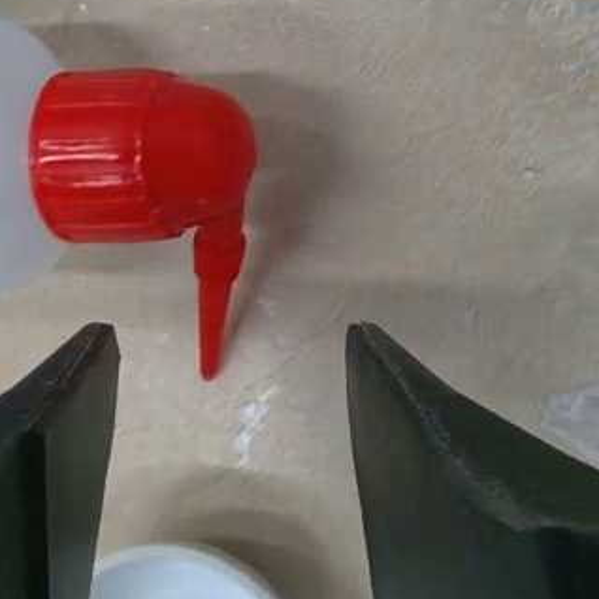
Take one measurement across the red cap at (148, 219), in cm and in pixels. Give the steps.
Actual size ≈ 4.0 cm
Edge pixels: (38, 206), (242, 231)
Size in pixels = √((242 − 38)² + (231 − 206)²) = 206 px
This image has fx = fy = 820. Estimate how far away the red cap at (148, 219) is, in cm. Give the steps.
Distance = focal length × actual size / size in pixels = 820 × 4.0 / 206 = 15.9 cm
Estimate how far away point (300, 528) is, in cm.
19.7
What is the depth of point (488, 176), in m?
0.17
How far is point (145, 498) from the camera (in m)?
0.21
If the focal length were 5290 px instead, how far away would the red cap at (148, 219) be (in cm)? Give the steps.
Distance = focal length × actual size / size in pixels = 5290 × 4.0 / 206 = 102.7 cm
